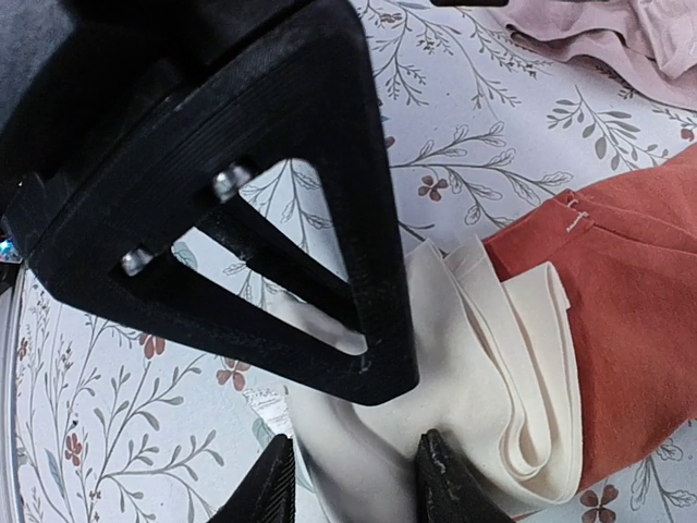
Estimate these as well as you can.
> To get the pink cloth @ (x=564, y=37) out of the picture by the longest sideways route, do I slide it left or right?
left
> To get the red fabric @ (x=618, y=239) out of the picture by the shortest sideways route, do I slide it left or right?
right
